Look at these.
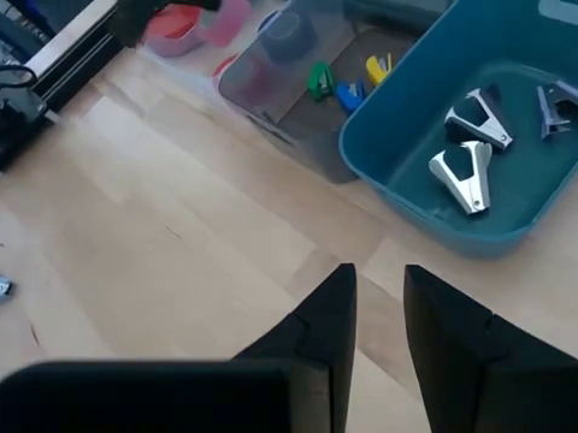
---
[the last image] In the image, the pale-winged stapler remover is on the right.
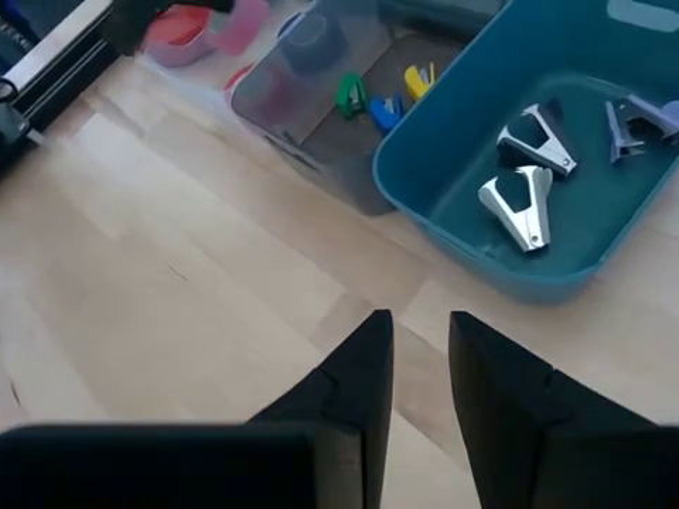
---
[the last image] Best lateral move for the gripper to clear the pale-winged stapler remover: left.
